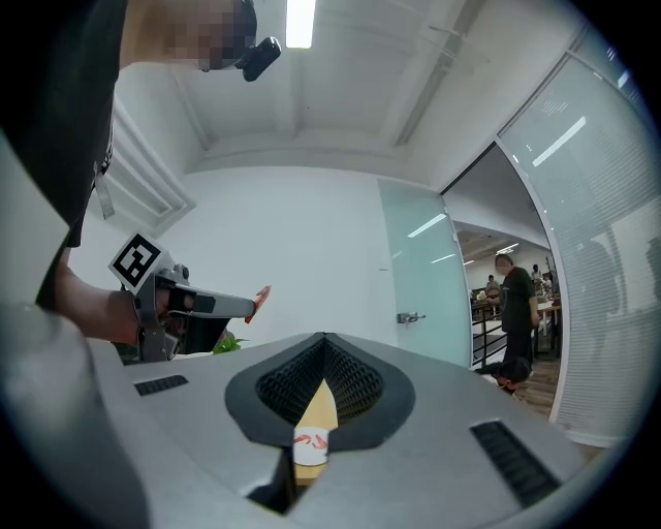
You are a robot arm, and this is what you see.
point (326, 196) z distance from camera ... 4.6 feet
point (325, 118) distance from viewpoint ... 5.6 feet
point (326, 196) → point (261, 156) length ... 3.7 feet
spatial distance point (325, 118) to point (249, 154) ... 3.7 feet
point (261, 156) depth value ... 5.5 feet
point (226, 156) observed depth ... 5.3 feet
